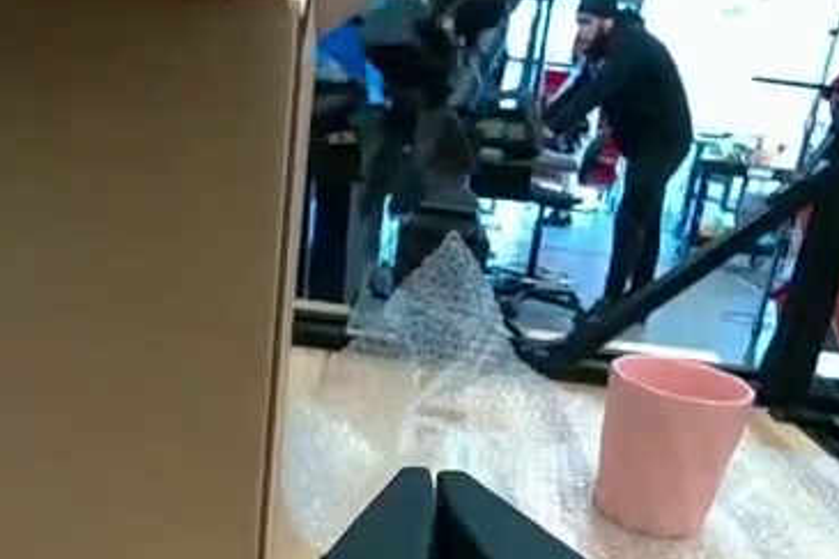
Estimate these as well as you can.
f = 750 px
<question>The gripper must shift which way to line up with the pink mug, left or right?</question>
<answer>Right.</answer>
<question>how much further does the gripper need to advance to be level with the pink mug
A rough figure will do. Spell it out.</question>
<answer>Thirty-three centimetres.</answer>
